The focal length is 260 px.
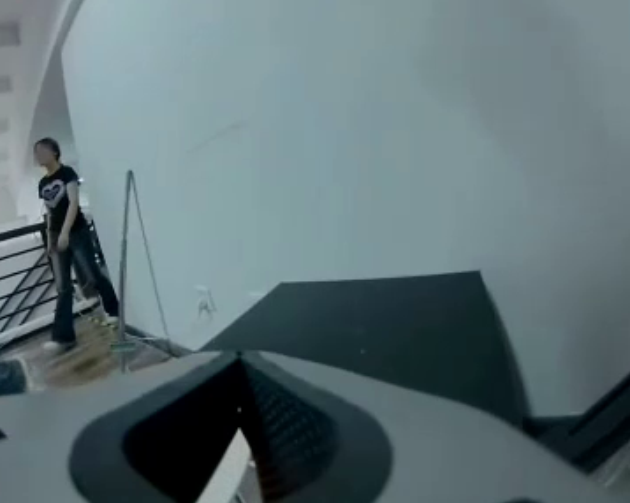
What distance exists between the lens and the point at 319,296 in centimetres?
54.5

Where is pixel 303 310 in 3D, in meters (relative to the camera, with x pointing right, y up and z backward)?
(-0.019, -0.110, -0.499)

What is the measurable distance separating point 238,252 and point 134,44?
0.92 metres

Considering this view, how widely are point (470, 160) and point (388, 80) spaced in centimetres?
21.0

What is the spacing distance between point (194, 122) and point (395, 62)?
577mm

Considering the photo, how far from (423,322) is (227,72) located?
0.71 m

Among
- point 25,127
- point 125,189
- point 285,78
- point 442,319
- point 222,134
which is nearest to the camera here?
point 442,319

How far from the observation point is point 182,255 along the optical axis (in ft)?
3.01

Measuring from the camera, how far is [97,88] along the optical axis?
0.87 m

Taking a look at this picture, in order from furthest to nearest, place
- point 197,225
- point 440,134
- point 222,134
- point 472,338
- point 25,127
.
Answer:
point 25,127 > point 197,225 > point 222,134 > point 440,134 > point 472,338

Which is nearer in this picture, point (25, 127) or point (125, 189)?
point (125, 189)

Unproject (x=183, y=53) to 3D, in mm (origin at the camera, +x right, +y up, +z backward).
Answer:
(-373, 611, -611)

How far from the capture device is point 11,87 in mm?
1768

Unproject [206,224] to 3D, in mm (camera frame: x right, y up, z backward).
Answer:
(-343, 84, -797)

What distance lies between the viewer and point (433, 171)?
0.48 metres

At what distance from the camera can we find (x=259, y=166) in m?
0.64

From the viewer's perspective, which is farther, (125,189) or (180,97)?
(125,189)

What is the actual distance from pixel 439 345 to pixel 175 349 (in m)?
1.26

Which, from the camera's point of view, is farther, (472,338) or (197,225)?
(197,225)

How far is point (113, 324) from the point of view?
5.499ft

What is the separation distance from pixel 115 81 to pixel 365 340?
1327mm

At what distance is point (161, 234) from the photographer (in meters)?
0.95

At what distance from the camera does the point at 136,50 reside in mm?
685
